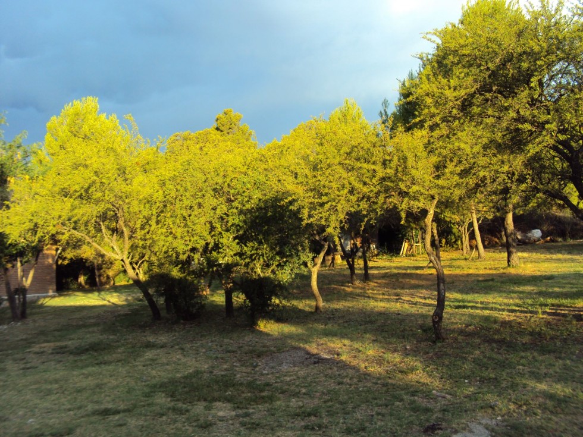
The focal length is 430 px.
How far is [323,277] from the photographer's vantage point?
26766 mm

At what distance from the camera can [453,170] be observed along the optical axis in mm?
10133

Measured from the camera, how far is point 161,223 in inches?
585

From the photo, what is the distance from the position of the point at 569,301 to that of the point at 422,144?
24.5 feet

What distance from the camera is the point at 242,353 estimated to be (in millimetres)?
11000

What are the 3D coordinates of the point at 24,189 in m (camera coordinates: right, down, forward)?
(-9.35, -1.00, 15.03)

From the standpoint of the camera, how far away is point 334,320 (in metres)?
14.0

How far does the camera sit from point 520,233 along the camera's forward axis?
125ft

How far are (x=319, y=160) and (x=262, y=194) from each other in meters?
2.31

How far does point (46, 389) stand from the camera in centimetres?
834

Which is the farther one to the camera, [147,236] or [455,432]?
[147,236]

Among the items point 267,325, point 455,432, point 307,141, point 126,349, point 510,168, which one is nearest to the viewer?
point 455,432

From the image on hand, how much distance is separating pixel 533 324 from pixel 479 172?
4195 mm

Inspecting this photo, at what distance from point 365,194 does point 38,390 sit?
814 cm

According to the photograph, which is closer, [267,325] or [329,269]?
[267,325]

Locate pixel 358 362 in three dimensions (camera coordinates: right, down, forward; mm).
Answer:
(1425, 3066, 9133)

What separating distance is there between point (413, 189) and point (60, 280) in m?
32.2

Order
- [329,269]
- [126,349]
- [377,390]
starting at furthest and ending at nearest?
[329,269] → [126,349] → [377,390]

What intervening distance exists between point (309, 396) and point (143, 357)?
5.73 m

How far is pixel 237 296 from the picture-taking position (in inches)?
591

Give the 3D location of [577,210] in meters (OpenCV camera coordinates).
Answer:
(6.67, -0.18, 10.01)

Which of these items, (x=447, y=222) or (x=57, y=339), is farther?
(x=447, y=222)

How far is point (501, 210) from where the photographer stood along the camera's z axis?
54.4 ft
